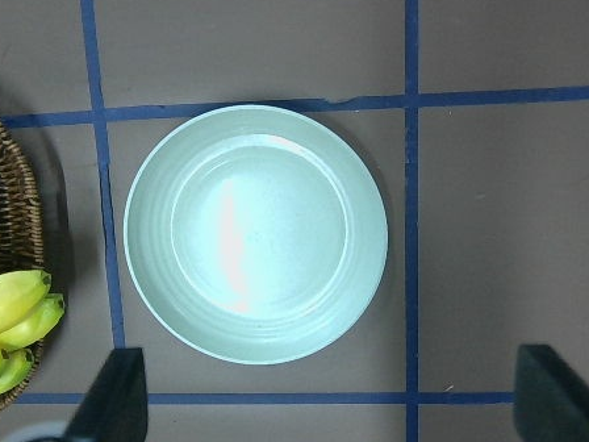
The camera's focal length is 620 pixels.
Q1. how far away is the spot at (54, 98) from the camera in this shot
I need it in centimetres.
A1. 46.9 cm

Q2. how far away is the spot at (523, 48) from the camera in this shot
I need it in centimetres.
A2. 44.1 cm

Q3. how far away is the spot at (364, 67) from the camera in this shot
I need it in centimetres.
A3. 45.1 cm

Q4. how far away is the spot at (562, 37) from the camera in this shot
I need it in centimetres.
A4. 43.8 cm

Q5. how far away is the spot at (62, 105) from the camera in this shot
I need it in centimetres.
A5. 47.0 cm

